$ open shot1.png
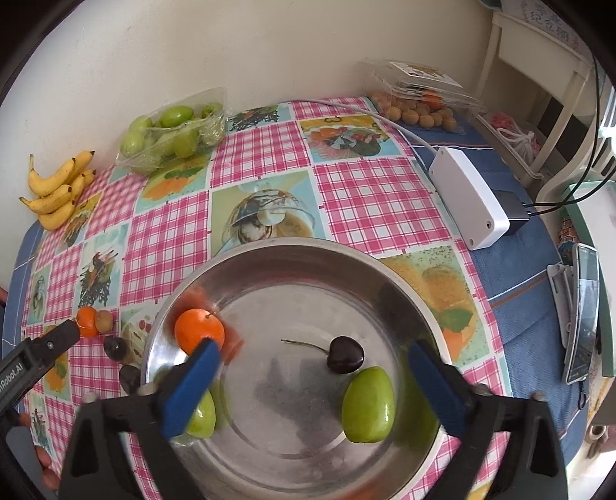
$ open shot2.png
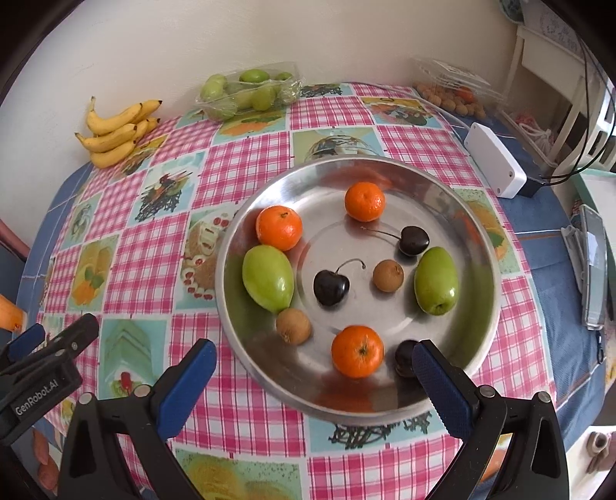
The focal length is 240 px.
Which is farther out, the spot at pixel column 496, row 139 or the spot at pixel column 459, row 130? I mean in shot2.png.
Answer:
spot at pixel column 459, row 130
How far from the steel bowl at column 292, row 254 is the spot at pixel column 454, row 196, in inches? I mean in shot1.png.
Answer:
7.3
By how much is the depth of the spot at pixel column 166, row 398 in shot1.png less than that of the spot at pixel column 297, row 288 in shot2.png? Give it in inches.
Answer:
5.4
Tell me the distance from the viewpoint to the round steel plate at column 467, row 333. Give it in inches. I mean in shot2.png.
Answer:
6.1
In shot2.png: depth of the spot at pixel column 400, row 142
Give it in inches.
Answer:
10.8
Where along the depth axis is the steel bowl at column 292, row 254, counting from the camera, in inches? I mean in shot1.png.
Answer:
7.3
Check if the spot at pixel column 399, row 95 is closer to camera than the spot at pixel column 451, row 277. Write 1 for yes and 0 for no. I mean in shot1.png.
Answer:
0
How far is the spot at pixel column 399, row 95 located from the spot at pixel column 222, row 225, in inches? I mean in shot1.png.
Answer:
10.9
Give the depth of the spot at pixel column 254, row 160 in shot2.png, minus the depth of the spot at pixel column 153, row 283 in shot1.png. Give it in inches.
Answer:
2.6
